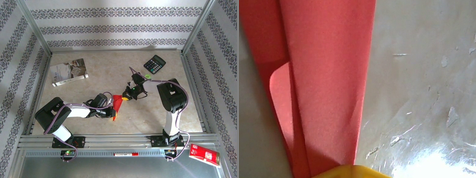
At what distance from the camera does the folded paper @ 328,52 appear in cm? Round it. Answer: 7 centimeters
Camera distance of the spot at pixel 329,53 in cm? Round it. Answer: 8 centimeters
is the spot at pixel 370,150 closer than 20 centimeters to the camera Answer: Yes
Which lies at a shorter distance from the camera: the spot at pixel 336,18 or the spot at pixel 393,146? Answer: The spot at pixel 336,18
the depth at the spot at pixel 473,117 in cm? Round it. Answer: 19 centimeters
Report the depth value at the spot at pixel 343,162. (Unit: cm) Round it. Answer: 9 centimeters
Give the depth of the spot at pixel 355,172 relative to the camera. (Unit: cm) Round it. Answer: 8 centimeters
